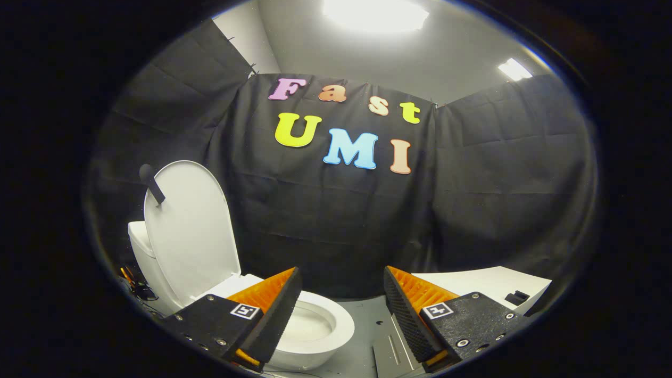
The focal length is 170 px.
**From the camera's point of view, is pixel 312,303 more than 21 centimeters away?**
yep

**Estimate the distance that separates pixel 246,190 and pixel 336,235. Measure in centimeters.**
69.7 centimeters

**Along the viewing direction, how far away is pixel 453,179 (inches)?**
40.4 inches

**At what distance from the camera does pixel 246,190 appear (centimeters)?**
106.3 centimeters

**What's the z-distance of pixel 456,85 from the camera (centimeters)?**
141.3 centimeters

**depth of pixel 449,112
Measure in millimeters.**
1140 millimeters

